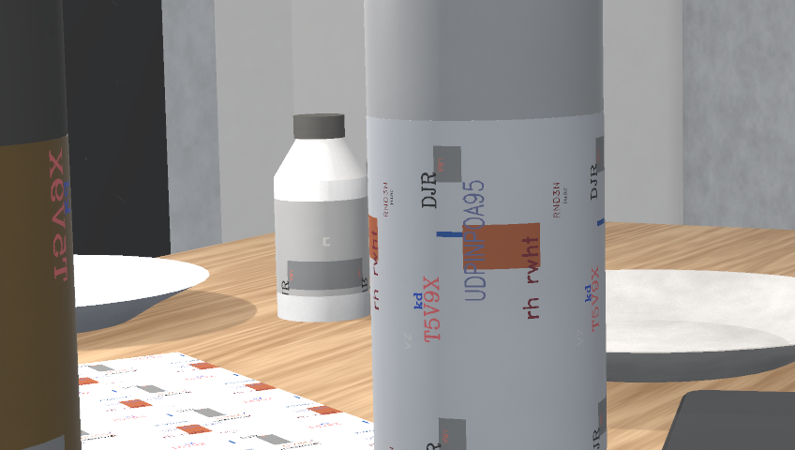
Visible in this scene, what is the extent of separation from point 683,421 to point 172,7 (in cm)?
294.4

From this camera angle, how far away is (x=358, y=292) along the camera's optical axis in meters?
1.124

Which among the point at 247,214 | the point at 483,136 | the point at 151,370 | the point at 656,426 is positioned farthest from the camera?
the point at 247,214

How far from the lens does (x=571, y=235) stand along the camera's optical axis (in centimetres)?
59.5

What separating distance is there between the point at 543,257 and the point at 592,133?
0.043m

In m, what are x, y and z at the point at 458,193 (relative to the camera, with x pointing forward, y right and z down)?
(0.585, 0.019, -0.010)

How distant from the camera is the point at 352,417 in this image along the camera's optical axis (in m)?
0.864

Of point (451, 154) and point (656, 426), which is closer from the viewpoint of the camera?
point (451, 154)

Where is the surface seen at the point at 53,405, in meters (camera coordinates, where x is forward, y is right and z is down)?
(0.476, -0.085, 0.044)

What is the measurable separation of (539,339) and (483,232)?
1.49 inches

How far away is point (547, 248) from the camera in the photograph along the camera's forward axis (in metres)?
0.590

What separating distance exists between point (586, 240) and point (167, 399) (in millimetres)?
361

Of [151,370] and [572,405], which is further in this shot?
[151,370]

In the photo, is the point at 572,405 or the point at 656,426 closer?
the point at 572,405

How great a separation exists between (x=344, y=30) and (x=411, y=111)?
3.970 metres

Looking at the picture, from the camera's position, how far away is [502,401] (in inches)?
23.30

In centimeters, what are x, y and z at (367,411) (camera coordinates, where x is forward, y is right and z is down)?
(87.8, -1.4, 8.5)

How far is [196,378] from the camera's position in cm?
96.0

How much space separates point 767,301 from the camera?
1.070 m

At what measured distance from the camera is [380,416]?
2.026 ft

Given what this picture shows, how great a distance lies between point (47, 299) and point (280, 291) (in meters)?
0.658

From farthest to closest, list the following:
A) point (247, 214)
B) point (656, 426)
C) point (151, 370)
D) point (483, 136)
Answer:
1. point (247, 214)
2. point (151, 370)
3. point (656, 426)
4. point (483, 136)

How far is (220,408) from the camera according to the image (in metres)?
0.889
